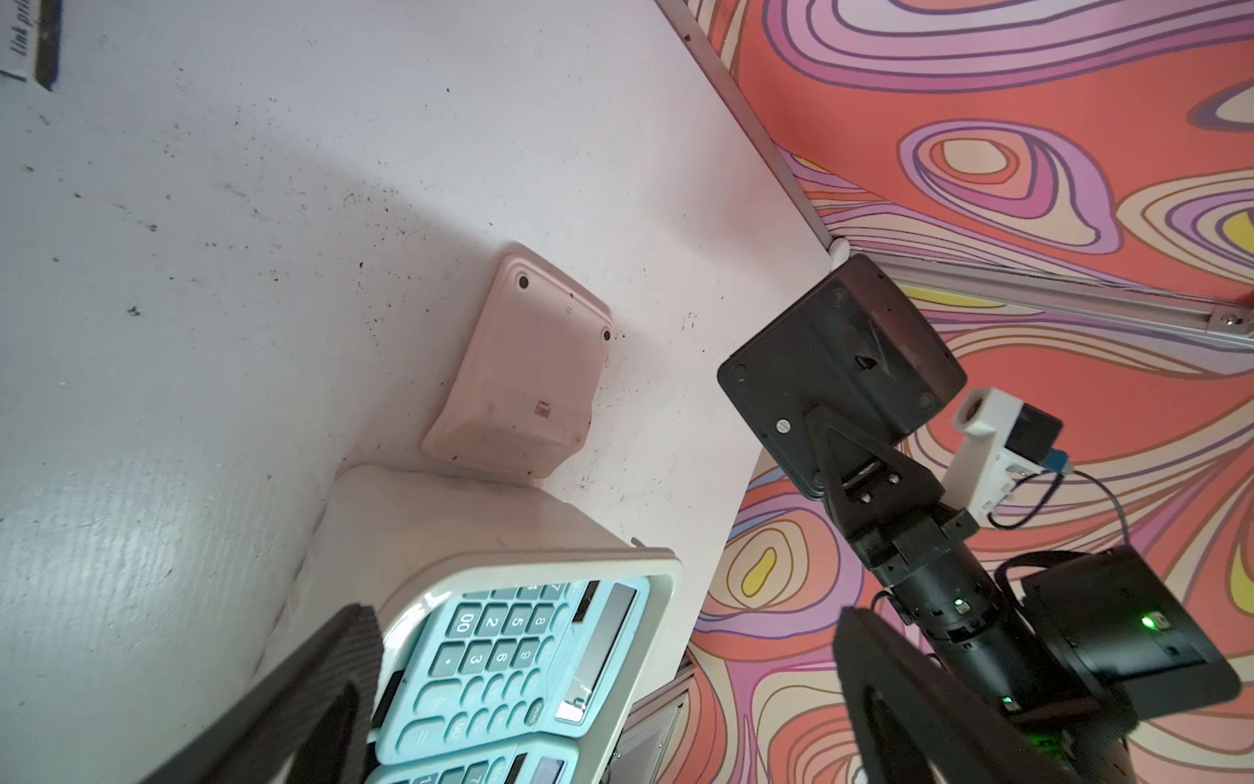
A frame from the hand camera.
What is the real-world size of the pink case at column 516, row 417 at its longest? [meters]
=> about 0.15 m
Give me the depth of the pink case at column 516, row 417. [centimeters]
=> about 31 cm
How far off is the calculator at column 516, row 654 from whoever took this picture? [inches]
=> about 10 in
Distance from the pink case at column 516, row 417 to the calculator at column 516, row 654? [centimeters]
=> about 14 cm
